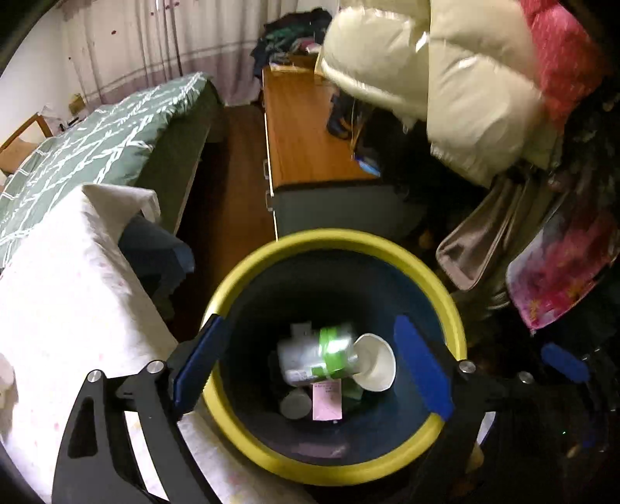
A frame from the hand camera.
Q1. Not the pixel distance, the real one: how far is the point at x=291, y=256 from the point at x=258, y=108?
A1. 2544 mm

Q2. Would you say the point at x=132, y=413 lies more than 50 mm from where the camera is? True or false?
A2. True

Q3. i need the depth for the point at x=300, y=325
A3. 333 mm

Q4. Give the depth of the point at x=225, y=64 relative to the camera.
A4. 1794 mm

